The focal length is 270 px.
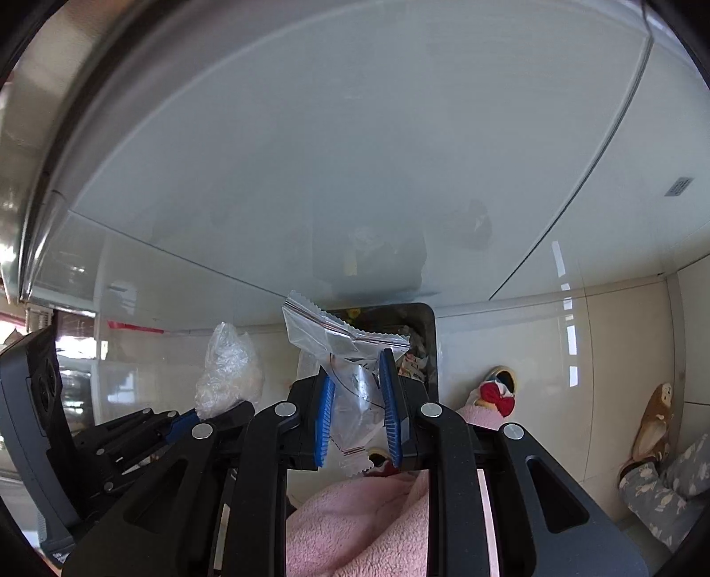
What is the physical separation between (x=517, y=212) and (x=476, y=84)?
0.144 metres

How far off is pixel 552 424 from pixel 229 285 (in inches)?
33.28

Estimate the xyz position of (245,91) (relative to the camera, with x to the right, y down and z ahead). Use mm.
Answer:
(-41, -76, 77)

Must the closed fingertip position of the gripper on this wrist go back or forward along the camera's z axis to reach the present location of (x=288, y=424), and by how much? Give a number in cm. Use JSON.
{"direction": "back", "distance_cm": 5.9}

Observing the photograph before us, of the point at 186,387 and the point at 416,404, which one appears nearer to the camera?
the point at 416,404

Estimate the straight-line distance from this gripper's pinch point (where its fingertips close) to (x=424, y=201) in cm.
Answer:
12.0

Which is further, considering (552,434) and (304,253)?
(552,434)

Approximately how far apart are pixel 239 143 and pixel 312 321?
9.1cm

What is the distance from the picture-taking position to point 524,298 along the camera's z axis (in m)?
0.641

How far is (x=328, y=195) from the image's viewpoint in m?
0.164

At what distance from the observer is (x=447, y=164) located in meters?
0.135

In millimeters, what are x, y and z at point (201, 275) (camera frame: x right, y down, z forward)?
(-187, -20, 296)

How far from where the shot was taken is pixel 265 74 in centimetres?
7.1

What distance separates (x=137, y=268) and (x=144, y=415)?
17.8 cm

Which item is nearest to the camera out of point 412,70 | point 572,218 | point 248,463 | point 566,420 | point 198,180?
point 248,463

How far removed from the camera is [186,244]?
8.08 inches

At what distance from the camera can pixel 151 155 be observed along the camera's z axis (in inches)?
3.71

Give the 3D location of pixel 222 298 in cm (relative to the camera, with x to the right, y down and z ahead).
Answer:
(-22.2, 1.2, 42.2)

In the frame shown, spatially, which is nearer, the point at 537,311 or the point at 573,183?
the point at 573,183

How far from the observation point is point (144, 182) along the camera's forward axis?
113 mm

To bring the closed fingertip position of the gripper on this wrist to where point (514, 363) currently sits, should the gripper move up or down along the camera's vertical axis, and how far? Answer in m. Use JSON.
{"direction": "down", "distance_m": 0.155}

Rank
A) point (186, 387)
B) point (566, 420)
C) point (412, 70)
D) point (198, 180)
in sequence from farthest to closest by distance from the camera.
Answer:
point (186, 387), point (566, 420), point (198, 180), point (412, 70)

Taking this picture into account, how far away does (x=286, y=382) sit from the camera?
0.771 meters

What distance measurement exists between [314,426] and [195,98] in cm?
12.5

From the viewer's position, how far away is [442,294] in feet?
1.665

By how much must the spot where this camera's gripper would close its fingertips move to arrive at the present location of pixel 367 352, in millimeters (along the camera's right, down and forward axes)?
(4, -9, -9)

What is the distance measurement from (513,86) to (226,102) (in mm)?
117
